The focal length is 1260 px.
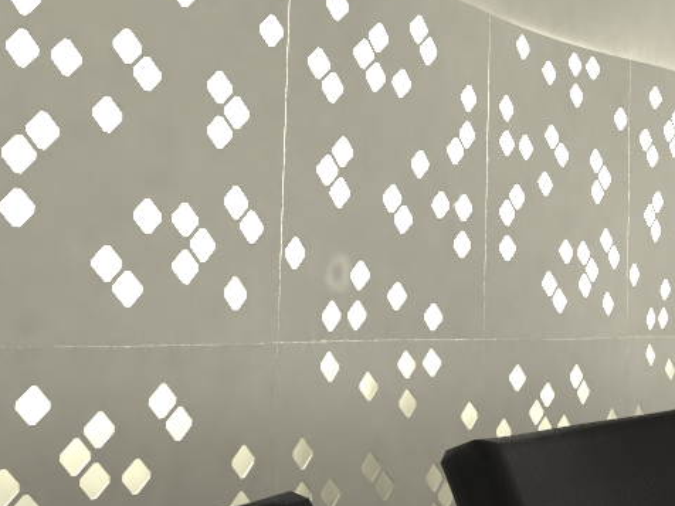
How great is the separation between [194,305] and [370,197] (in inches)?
18.9

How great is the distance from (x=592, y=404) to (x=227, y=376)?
1.14 meters

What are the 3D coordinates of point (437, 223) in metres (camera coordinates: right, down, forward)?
(0.19, -0.06, 2.39)

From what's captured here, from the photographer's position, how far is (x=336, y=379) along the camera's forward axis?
2.18 m

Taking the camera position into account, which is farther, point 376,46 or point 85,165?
point 376,46

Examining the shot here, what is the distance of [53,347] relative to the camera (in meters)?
1.68

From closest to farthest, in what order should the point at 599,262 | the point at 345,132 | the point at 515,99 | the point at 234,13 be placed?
the point at 234,13
the point at 345,132
the point at 515,99
the point at 599,262

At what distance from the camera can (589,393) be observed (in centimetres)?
279

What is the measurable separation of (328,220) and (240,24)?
0.37 meters

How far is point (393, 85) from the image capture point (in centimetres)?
226

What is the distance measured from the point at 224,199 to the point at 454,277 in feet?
1.93

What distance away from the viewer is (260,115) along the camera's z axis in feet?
6.58

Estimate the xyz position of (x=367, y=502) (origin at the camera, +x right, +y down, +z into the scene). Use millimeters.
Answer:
(52, 435, 2227)

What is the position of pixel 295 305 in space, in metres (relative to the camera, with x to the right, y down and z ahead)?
(-0.07, 0.09, 2.08)

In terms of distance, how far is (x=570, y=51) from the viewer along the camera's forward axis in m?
2.80

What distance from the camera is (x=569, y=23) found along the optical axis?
288 centimetres

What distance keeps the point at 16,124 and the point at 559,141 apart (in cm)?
142

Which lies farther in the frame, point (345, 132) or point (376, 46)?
point (376, 46)

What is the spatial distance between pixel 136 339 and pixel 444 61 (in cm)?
91

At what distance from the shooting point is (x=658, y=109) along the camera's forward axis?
306cm

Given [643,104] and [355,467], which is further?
[643,104]

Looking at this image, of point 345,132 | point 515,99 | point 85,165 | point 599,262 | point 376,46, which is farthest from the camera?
point 599,262

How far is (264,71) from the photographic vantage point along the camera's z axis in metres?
2.02
